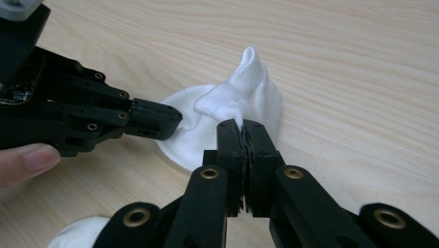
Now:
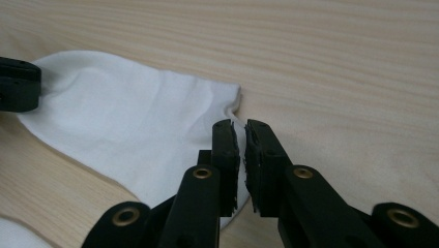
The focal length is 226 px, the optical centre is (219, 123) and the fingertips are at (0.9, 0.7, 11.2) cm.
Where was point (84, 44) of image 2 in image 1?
[184, 74]
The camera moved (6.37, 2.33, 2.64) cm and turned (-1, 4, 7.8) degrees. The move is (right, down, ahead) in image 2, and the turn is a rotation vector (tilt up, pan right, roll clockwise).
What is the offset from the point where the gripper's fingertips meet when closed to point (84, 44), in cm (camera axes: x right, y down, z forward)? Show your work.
In image 1: (184, 74)
Lens distortion: small
Without the rotation = (184, 74) rotated by (1, -4, -7.8) degrees = (161, 76)
Shift in x = 161 - 84 = 77 px
Pixels from centre = 161 - 219 = -58 px
Depth = (focal length × move right - pixels from centre × move ahead) / shift = (226 × 6.37 - (-58) × 2.64) / 77 = (1439.62 - (-153.12)) / 77 = 1592.74 / 77 = 20.7 cm
Right of the camera = (x - centre x) × depth / focal length = (84 - 219) × 20.7 / 226 = -12.4 cm
Down from the camera = (y - centre y) × depth / focal length = (44 - 123) × 20.7 / 226 = -7.2 cm
From the fingertips = (right, down, depth) - fingertips = (-12.4, -7.2, 20.7) - (0.9, 0.7, 11.2) = (-13.3, -7.9, 9.5) cm
Between the fingers? no
